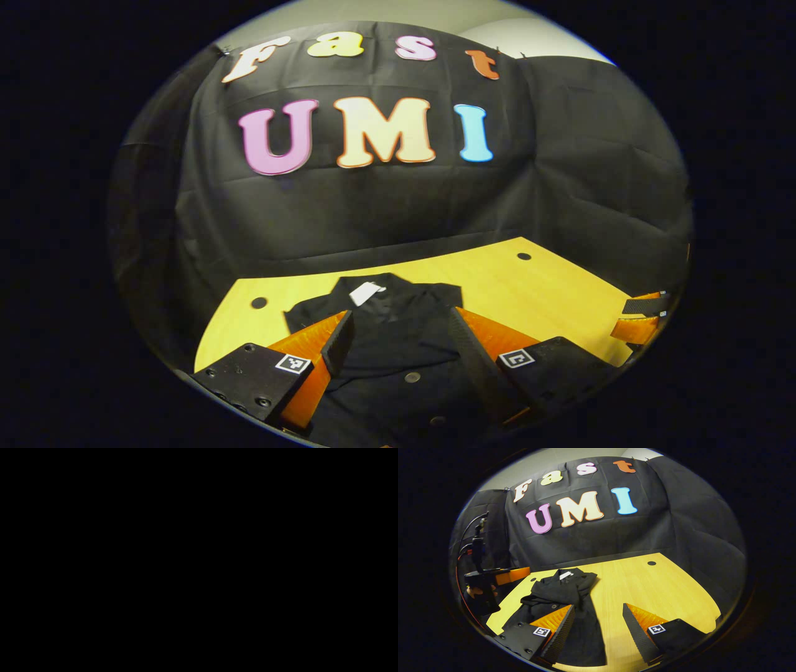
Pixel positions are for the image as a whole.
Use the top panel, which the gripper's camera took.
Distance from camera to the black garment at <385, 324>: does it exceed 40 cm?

Nope

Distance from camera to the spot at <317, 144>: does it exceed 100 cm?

Nope

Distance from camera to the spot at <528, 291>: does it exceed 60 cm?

Nope

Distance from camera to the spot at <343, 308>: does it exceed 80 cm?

Nope

